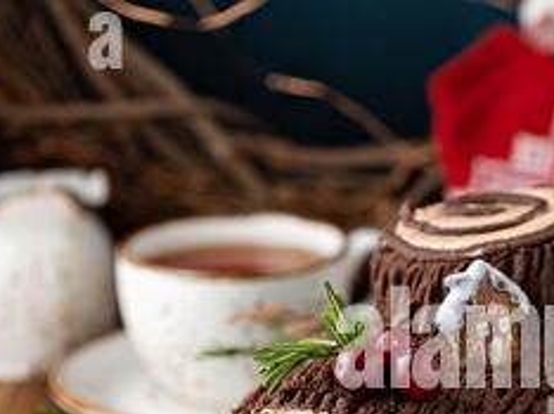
1. Give me the direct distance from the white saucer at (119, 393) to the white teacup at (221, 296). Answer in a sentence.
The 3D distance between the white saucer at (119, 393) and the white teacup at (221, 296) comes to 0.07 m.
2. The white teacup at (221, 296) less wide than 0.19 m? Return a boolean.
True
3. Give me a length estimate for the white teacup at (221, 296). Answer in a sentence.
The actual length of the white teacup at (221, 296) is close to 0.11 m.
